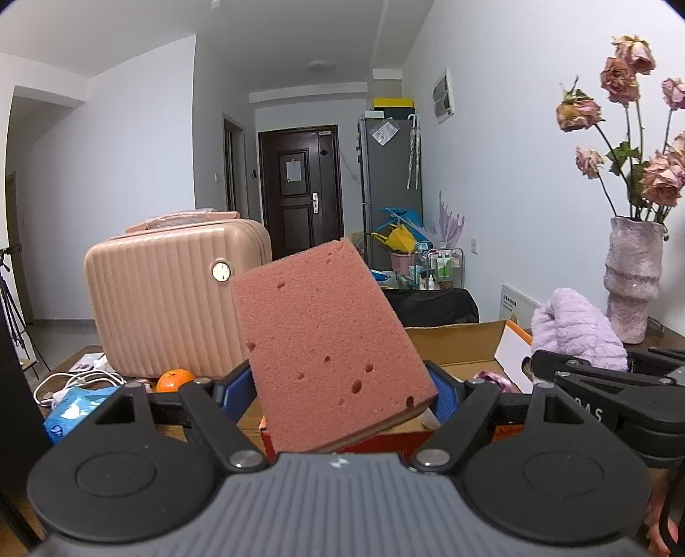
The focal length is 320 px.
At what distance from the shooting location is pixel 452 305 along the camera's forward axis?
116.8cm

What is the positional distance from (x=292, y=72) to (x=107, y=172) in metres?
2.487

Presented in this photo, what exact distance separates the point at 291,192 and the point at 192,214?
4.271m

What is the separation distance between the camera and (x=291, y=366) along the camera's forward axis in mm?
127

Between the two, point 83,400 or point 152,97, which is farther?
point 152,97

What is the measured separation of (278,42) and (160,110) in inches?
52.49

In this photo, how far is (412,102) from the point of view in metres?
2.715

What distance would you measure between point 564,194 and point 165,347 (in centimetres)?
120.1

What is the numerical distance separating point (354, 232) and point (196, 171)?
2706mm

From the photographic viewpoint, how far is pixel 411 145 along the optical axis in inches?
107.29

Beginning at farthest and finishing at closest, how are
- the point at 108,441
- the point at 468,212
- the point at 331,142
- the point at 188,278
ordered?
the point at 331,142 → the point at 468,212 → the point at 188,278 → the point at 108,441

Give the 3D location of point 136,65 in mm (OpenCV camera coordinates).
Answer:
(-1922, -2073, 1997)

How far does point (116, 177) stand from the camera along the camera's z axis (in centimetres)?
227.7

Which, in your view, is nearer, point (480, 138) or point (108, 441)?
point (108, 441)

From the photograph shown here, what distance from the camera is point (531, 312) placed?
1.143 metres

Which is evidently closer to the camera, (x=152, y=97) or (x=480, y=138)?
(x=480, y=138)

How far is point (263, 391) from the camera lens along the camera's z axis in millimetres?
121

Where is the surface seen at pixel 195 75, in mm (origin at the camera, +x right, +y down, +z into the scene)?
(-1265, -1831, 2118)

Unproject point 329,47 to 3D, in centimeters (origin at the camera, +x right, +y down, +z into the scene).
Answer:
(-11.7, -250.2, 267.0)

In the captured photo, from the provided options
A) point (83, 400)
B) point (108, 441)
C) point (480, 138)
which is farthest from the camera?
point (480, 138)

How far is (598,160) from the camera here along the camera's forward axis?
0.415 m

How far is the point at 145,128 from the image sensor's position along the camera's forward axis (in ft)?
7.160

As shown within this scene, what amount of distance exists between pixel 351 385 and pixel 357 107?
4.795 m
